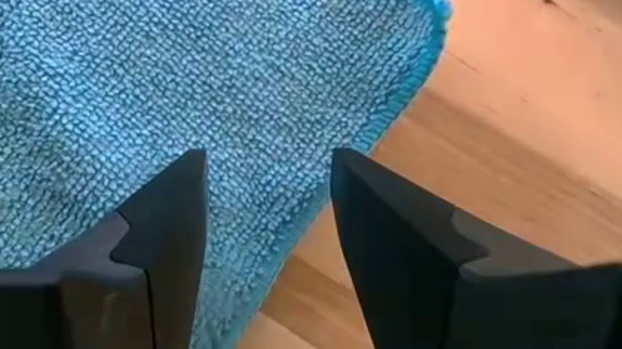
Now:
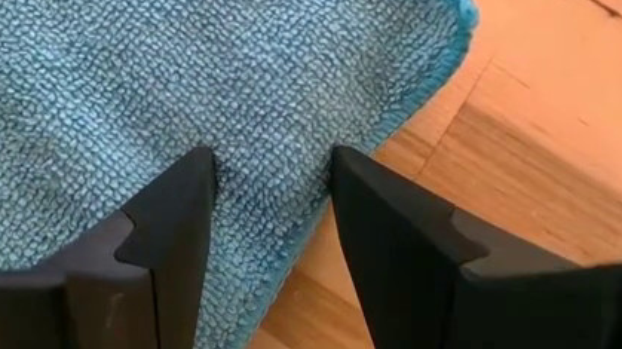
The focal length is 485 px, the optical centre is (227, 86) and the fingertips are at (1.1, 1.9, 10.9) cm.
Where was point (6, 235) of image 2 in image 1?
[17, 233]
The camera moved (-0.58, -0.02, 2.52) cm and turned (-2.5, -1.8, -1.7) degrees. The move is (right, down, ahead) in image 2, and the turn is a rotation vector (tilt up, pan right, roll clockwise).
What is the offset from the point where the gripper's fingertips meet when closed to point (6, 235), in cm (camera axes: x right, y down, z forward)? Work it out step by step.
In image 1: (17, 233)
Lens distortion: small
Corrected for the turn = (17, 233) rotated by (2.5, 1.8, 1.7) degrees = (33, 203)
Shift in y = 203 − 235 = -32 px
Pixels from centre = 203 − 86 = 117 px
Depth = (focal length × move down − pixels from centre × move ahead) / shift = (485 × (-0.02) − 117 × 2.52) / (-32) = (-9.7 − 294.84) / (-32) = -304.54 / (-32) = 9.5 cm
Right of the camera = (x − centre x) × depth / focal length = (6 − 227) × 9.5 / 485 = -4.3 cm
Down from the camera = (y − centre y) × depth / focal length = (235 − 86) × 9.5 / 485 = 2.9 cm
From the fingertips = (right, down, depth) − fingertips = (-4.3, 2.9, 9.5) − (1.1, 1.9, 10.9) = (-5.4, 1.0, -1.4) cm
Between the fingers? no
